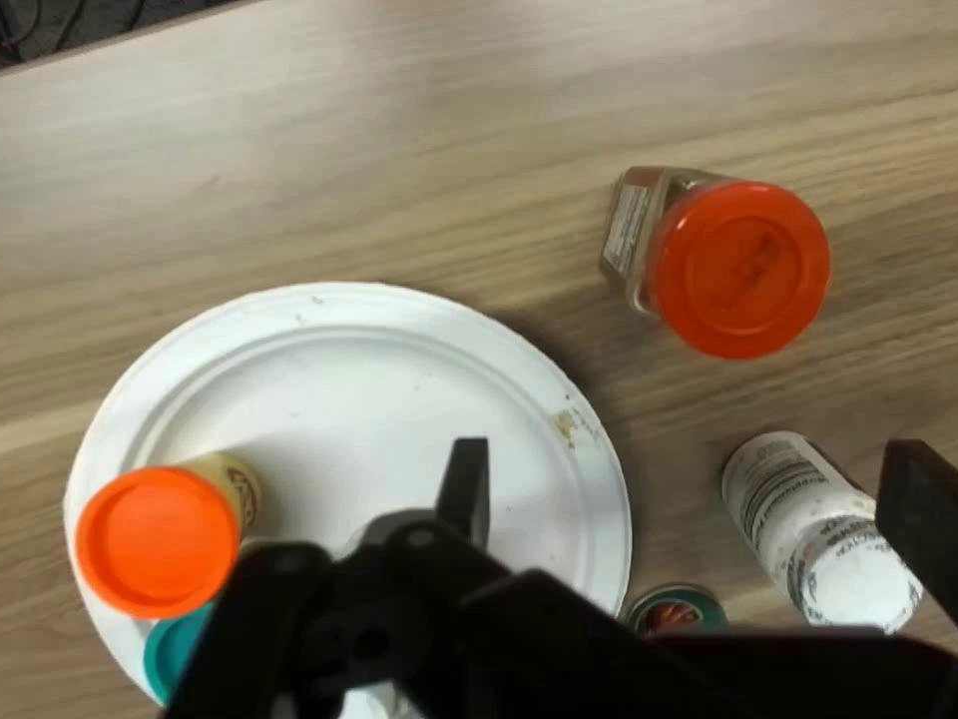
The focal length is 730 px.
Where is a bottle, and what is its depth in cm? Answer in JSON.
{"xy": [717, 248], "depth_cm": 17.2}
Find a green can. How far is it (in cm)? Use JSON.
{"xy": [677, 607], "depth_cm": 30.8}
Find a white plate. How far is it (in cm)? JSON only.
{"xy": [330, 377], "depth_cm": 28.9}
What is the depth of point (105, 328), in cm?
28.2
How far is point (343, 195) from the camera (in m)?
0.27
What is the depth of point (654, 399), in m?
0.30
